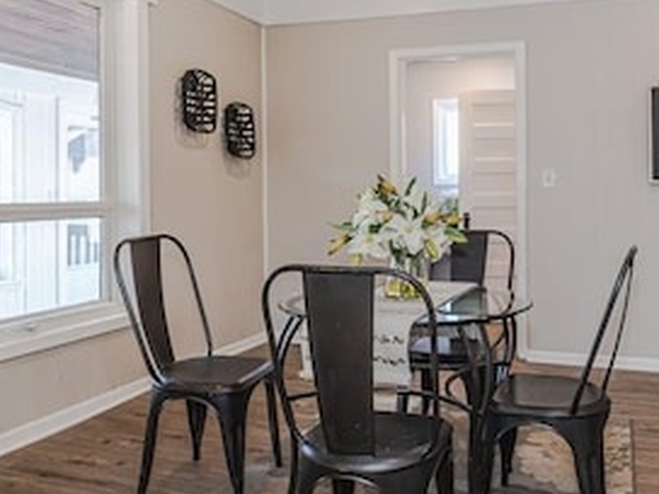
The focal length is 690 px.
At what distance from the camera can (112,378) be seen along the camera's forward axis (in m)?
3.82

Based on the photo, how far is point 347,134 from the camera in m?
4.82

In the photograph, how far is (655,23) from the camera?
387cm

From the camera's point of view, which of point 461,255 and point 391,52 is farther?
point 391,52

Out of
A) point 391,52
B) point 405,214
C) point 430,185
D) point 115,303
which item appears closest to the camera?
point 405,214

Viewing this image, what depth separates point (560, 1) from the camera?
411 centimetres

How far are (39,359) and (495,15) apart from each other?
3236 mm

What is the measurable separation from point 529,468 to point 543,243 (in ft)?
6.01

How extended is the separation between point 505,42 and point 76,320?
2968mm

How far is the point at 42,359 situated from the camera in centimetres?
343

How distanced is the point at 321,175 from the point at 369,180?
0.37m

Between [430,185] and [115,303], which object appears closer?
[115,303]

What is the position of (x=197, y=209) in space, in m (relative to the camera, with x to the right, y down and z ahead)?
(-0.77, -0.25, 4.35)

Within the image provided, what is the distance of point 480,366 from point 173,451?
1449mm

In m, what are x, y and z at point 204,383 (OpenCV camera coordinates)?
(-0.42, 0.48, 2.61)

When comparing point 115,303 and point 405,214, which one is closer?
point 405,214

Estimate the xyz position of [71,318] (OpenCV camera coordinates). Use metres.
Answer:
(-1.25, 0.33, 3.68)

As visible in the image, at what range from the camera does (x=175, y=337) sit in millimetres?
4213

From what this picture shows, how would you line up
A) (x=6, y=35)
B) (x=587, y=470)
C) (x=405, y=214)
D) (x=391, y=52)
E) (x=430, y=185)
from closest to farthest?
(x=587, y=470) → (x=405, y=214) → (x=6, y=35) → (x=391, y=52) → (x=430, y=185)

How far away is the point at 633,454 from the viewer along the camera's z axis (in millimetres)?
2864

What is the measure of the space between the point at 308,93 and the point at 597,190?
82.9 inches

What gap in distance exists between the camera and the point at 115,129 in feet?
12.7

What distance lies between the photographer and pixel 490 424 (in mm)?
2204
